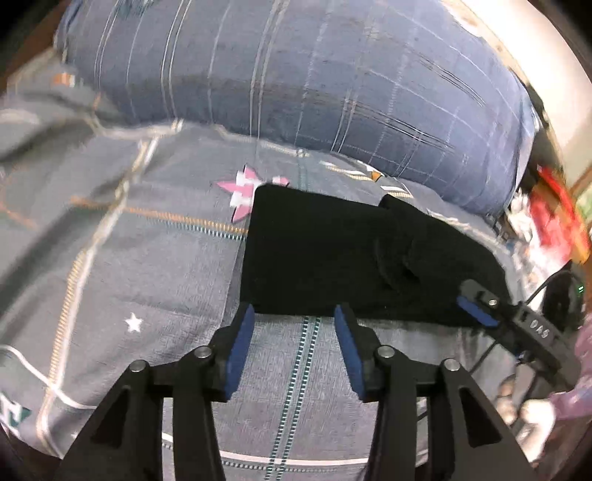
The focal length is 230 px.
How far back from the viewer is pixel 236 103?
12.26 inches

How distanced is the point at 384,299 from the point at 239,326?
0.535 ft

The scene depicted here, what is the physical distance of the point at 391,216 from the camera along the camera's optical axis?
0.25 meters

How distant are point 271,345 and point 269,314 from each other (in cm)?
2.7

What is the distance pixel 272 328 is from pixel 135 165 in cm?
24.9

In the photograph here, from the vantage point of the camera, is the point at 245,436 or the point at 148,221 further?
the point at 148,221

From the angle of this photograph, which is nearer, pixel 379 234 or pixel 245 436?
pixel 245 436

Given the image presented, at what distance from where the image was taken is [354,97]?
1.048 feet

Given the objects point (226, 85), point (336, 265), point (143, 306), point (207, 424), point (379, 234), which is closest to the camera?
point (207, 424)

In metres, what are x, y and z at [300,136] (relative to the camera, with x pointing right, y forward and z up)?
(0.011, 0.374, 0.202)

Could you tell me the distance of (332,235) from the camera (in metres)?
0.22

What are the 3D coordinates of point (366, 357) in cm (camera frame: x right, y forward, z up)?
(2.6, 7.3, -4.0)

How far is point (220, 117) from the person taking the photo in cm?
32.9

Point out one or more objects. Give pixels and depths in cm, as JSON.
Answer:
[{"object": "black pants", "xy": [333, 255], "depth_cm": 21.6}, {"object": "large blue checked pillow", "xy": [315, 81], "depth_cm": 29.8}, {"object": "patterned bedsheet", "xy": [148, 259], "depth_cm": 17.9}]

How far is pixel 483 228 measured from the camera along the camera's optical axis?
1.532 ft

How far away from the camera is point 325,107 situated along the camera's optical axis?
0.33 meters

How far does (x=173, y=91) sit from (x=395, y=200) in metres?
0.39

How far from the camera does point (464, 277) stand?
0.790 ft
